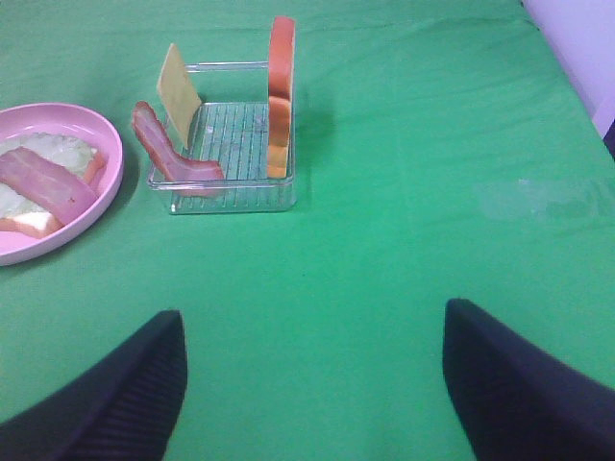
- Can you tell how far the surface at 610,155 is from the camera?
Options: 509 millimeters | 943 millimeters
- 509 millimeters
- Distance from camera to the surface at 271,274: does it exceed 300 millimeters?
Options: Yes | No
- Yes
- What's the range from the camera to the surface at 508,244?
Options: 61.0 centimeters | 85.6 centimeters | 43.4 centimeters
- 43.4 centimeters
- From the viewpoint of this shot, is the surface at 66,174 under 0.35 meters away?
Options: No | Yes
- No
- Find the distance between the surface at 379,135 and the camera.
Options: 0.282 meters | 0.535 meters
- 0.535 meters
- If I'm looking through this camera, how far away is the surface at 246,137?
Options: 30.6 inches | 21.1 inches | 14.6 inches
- 21.1 inches
